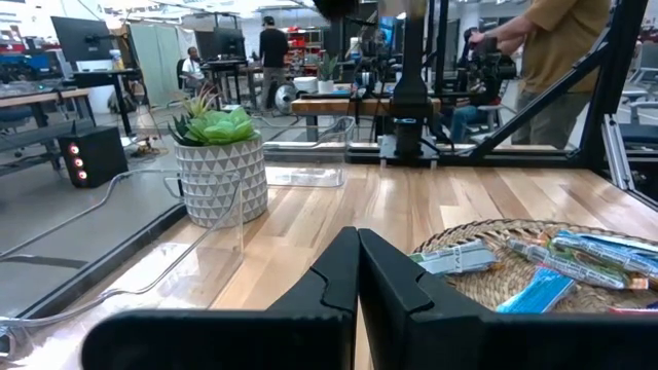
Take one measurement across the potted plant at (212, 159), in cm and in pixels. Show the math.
Real size ≈ 12.1 cm
Opposite edges: (179, 167), (261, 149)
Apparent size = √((261 - 179)² + (167 - 149)²) = 84 px
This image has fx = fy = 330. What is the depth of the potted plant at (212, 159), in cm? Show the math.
Distance from the camera = focal length × real size / apparent size = 330 × 12.1 / 84 = 47.5 cm
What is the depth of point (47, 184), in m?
3.42
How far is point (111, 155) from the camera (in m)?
3.43
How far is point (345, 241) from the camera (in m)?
0.09
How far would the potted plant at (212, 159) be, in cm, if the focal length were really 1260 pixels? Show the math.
Distance from the camera = focal length × real size / apparent size = 1260 × 12.1 / 84 = 181.5 cm
